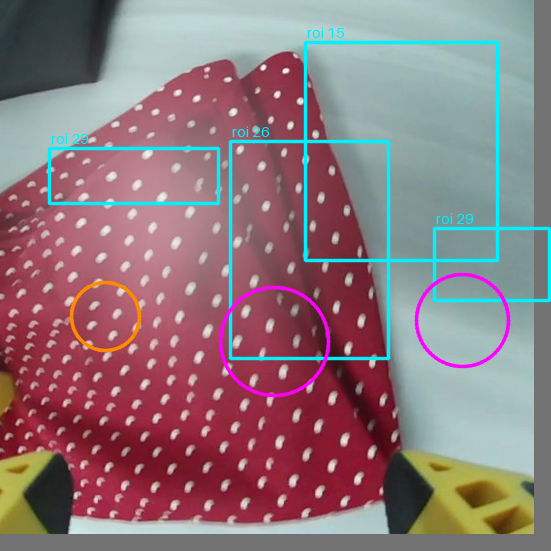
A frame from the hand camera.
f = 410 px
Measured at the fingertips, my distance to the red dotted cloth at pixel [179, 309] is 4.0 inches.
